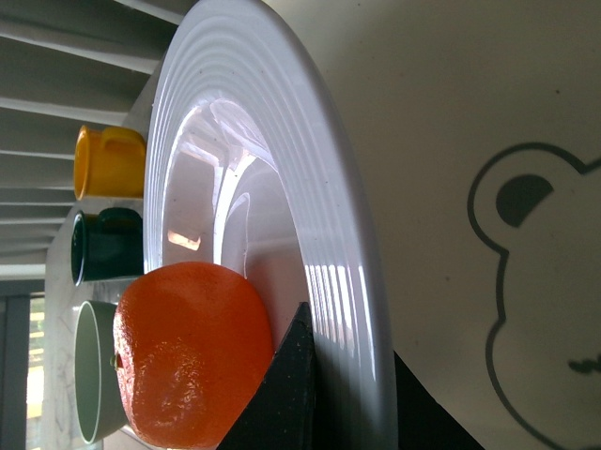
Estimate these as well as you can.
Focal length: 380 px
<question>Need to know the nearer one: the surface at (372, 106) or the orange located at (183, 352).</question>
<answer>The nearer one is the orange located at (183, 352).</answer>
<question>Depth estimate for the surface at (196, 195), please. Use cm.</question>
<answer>I'd estimate 19.3 centimeters.</answer>
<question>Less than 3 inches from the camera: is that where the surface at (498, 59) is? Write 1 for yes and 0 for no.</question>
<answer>0</answer>
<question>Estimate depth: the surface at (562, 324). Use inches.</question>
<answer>Approximately 4.0 inches.</answer>
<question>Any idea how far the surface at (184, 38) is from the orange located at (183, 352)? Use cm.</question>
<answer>Roughly 11.4 centimeters.</answer>
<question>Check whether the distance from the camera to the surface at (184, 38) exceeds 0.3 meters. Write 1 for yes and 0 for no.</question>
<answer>0</answer>
